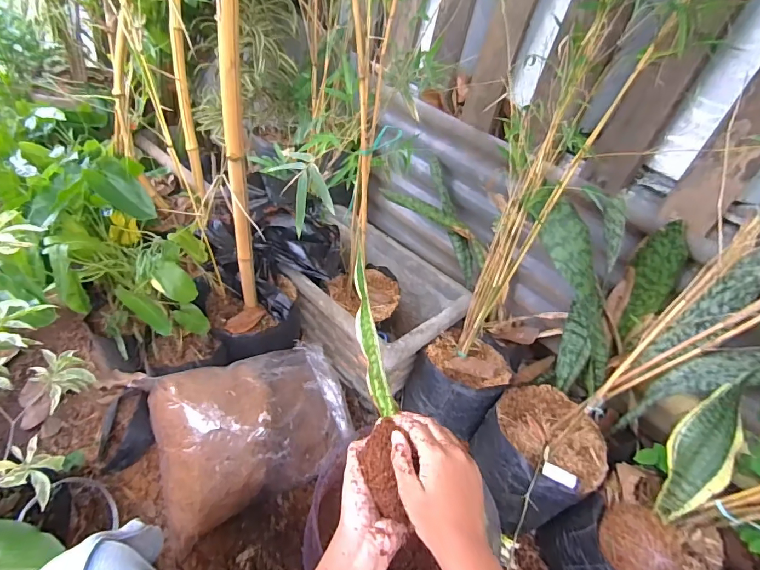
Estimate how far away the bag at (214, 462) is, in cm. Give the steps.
Edges: (158, 467), (344, 396)
Actual size ≈ 35.9 cm
Apparent size = sqrt((344 - 158)^2 + (467 - 396)^2) = 199 px
Focal length ≈ 430 px
Depth = focal length * actual size / apparent size = 430 * 35.9 / 199 = 77.6 cm
